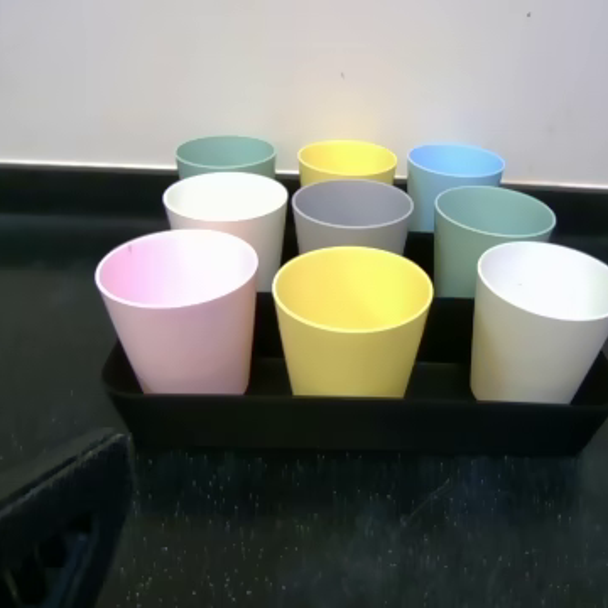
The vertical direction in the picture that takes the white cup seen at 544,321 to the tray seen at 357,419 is down.
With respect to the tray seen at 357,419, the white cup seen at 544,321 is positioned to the right in the frame.
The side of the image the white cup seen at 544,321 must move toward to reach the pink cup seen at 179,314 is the left.
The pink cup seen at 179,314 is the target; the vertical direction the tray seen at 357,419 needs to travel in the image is up.
